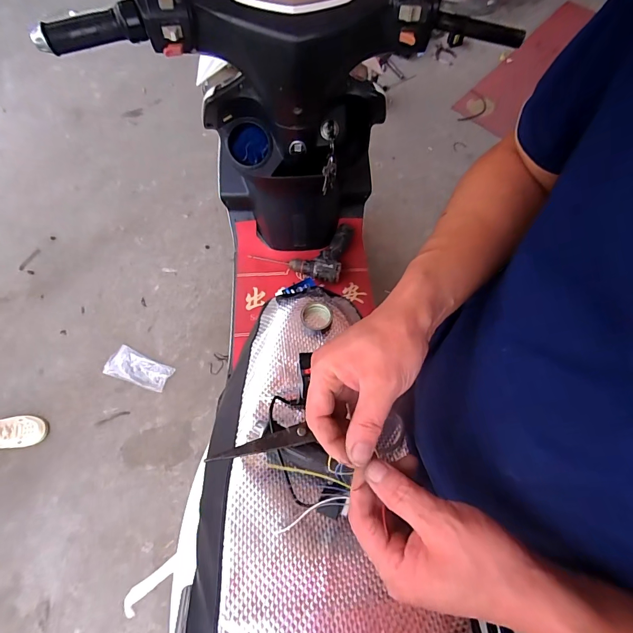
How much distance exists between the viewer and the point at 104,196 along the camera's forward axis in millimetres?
1535

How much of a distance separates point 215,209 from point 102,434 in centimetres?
97.7

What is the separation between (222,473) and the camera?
0.460 meters

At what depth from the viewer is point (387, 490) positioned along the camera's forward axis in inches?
9.51

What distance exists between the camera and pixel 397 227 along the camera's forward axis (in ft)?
4.845

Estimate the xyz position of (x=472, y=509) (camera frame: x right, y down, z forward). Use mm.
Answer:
(98, 121, 229)

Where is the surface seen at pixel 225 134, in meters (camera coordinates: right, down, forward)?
(-0.195, -0.390, 0.785)

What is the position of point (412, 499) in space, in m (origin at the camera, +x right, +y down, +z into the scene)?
(0.061, 0.115, 0.231)

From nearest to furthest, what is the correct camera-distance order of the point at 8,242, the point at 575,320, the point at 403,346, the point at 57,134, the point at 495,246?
the point at 575,320, the point at 403,346, the point at 495,246, the point at 8,242, the point at 57,134

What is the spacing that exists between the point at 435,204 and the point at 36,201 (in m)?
1.663

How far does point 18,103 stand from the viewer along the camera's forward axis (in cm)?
161.3

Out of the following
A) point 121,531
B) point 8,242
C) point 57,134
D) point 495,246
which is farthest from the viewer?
point 57,134

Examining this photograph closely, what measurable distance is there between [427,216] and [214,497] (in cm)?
137.5

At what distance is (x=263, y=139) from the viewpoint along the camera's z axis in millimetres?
817

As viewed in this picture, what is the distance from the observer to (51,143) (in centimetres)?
162.0

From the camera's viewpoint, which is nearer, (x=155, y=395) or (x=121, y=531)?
(x=121, y=531)

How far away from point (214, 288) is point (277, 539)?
112.4 cm

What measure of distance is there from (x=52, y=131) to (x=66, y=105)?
0.520ft

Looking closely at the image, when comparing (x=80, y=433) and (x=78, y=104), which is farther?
(x=78, y=104)

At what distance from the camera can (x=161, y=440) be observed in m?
1.188

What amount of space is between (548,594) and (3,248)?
1790 millimetres

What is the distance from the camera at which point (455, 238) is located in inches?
12.64

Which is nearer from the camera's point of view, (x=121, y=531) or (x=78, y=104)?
(x=121, y=531)
